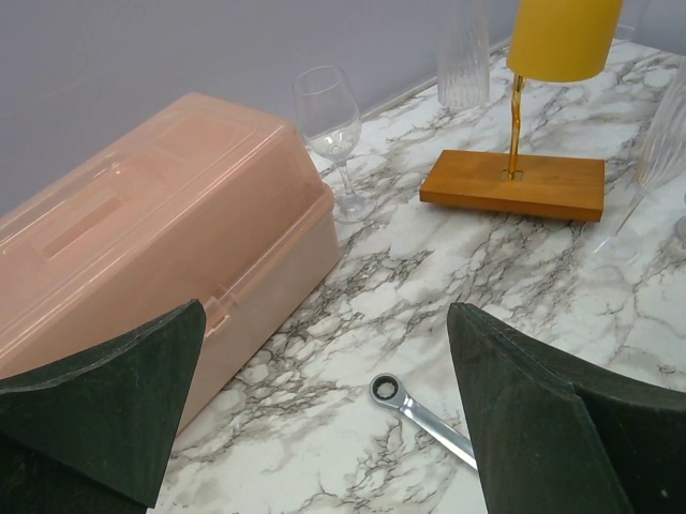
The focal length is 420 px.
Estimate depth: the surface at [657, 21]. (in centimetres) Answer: 70.0
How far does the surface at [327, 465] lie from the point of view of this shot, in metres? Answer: 0.395
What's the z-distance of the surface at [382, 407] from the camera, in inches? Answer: 16.4
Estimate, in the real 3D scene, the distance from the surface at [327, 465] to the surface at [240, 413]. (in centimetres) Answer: 11.3
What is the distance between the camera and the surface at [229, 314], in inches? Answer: 16.0
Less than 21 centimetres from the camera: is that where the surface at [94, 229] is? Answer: no
